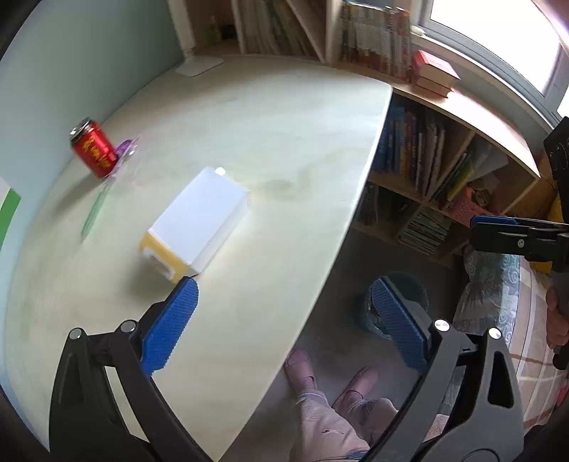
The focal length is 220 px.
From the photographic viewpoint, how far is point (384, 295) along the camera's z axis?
9.5 cm

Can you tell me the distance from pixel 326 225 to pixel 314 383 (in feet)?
2.686

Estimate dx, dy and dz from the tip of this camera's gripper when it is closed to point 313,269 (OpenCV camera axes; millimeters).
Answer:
(30, 14, 88)

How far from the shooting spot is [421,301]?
63.4 centimetres

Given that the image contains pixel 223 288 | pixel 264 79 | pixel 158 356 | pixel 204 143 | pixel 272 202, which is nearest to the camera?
pixel 158 356

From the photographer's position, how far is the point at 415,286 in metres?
0.673

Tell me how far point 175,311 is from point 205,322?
13.4cm

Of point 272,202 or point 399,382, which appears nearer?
point 272,202

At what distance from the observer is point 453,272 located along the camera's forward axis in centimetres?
90.5

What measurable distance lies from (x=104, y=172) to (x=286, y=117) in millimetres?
347

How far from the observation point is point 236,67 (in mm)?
460

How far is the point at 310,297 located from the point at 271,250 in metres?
0.065

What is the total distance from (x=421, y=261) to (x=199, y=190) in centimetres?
111.5

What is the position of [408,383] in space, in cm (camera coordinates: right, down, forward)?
(57.8, 75.9, 68.7)

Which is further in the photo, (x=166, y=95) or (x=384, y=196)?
(x=384, y=196)

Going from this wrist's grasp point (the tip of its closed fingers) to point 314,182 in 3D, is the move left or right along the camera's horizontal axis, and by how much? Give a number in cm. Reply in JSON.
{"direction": "right", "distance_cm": 3.8}

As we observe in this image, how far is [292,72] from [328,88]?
11.1 centimetres

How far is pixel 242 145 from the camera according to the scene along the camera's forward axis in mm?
306

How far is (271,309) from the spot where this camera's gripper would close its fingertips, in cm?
8.8

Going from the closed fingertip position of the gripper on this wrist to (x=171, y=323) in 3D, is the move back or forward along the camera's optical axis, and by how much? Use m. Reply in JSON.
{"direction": "back", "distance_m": 0.053}

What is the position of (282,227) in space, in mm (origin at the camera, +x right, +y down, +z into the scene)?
(-2, 6, 241)

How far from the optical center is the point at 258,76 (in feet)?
1.375

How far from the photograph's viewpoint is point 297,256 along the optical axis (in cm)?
22.5

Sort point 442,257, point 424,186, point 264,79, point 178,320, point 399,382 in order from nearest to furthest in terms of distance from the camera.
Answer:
point 178,320
point 264,79
point 424,186
point 399,382
point 442,257

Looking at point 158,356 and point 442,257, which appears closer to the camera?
point 158,356

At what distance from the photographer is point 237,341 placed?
187 mm

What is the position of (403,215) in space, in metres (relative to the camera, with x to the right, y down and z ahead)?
(0.541, -0.028, 0.893)
